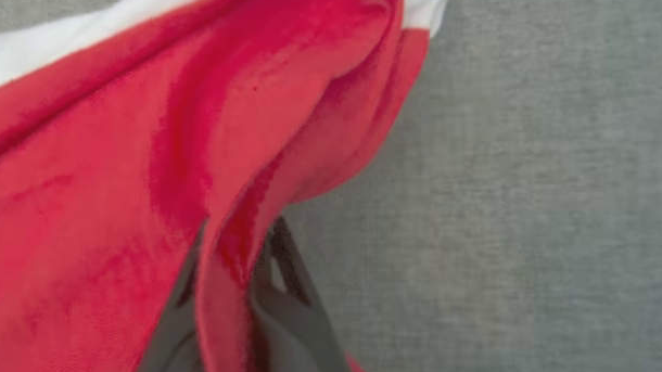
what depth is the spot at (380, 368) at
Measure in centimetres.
14.3 cm

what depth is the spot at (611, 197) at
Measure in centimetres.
14.2 cm

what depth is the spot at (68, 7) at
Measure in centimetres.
17.2 cm

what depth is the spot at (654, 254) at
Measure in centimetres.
13.9 cm

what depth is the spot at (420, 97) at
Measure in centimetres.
15.1 cm

